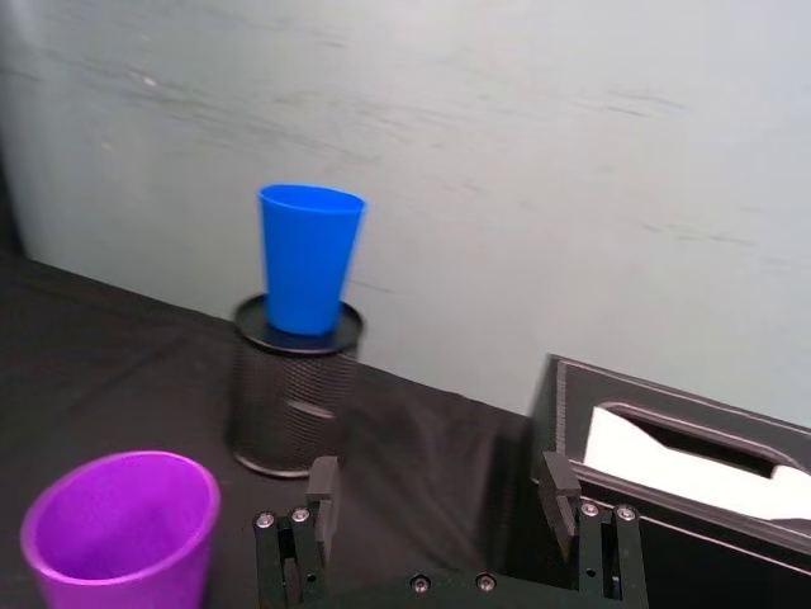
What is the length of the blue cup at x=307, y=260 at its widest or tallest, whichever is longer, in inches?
3.8 inches.
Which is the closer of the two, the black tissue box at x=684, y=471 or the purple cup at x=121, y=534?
The purple cup.
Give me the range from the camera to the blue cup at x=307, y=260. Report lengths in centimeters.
28.2 centimeters.
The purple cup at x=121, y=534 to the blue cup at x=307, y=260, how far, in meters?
0.157 meters.
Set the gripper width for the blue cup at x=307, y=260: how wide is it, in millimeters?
50 millimeters.
